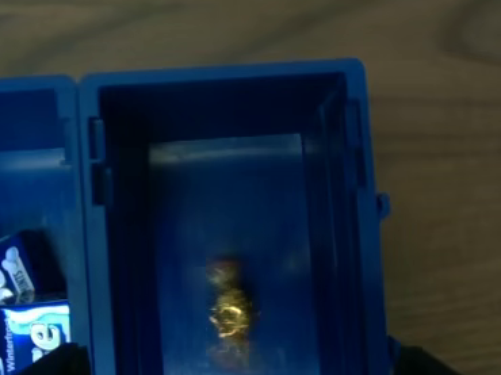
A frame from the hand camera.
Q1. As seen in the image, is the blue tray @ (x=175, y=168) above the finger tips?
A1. Yes.

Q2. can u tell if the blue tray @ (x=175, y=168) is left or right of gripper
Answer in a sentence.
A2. To grasp the blue tray @ (x=175, y=168), the jaws have to slide left.

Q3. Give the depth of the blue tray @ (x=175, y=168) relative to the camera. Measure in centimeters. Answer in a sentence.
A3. In camera coordinates, the blue tray @ (x=175, y=168) has a depth of 23.0 cm.

